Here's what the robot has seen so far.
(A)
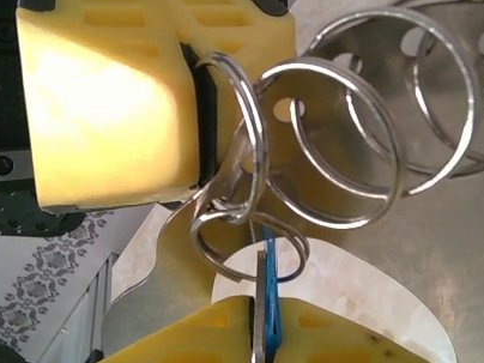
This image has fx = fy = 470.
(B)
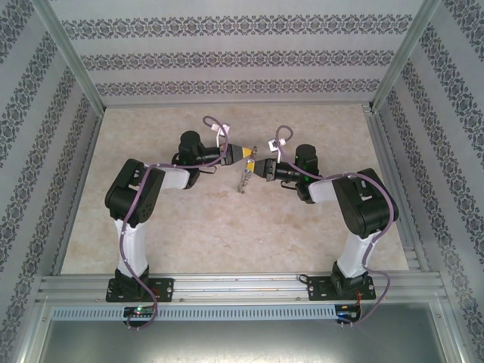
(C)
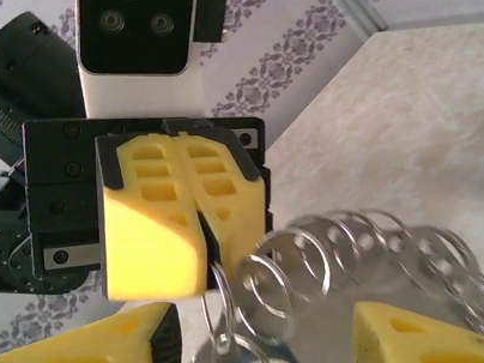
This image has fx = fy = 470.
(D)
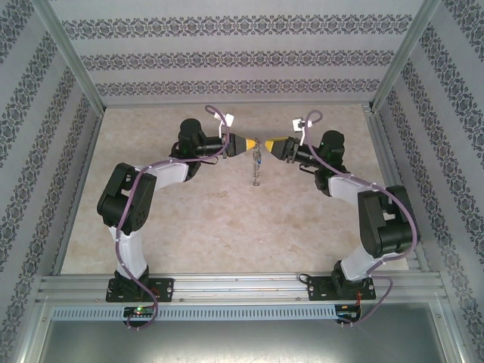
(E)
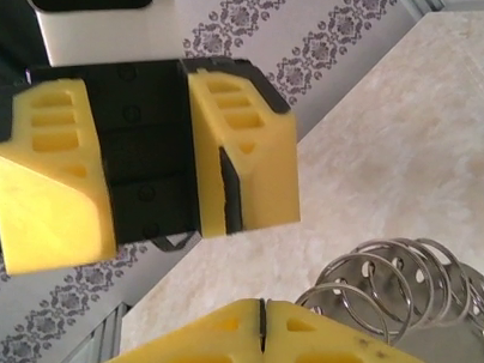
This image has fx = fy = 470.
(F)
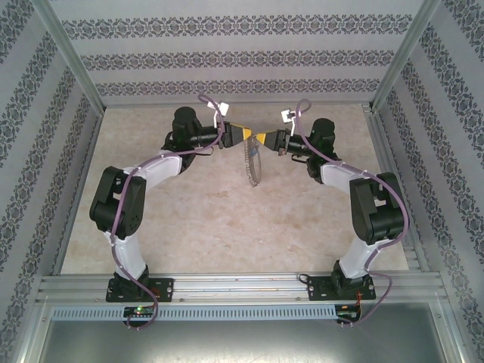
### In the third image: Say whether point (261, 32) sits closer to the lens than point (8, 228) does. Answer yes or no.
No

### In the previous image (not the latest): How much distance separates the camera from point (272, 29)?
~74.2 centimeters

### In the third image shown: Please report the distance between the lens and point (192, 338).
~56.3 centimeters

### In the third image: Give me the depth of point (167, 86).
~19.4 centimeters

